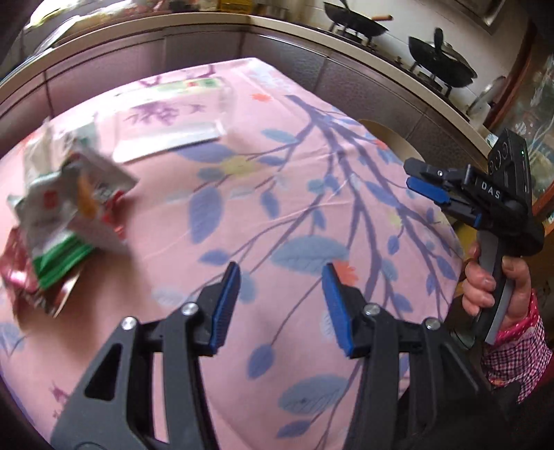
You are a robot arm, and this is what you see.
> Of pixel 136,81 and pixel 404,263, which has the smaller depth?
The closer one is pixel 404,263.
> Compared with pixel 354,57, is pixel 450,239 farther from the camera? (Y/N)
N
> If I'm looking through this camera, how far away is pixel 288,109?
I'd say 297 millimetres.
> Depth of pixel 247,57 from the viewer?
Close to 704 millimetres.
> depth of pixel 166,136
I'd say 203 millimetres.
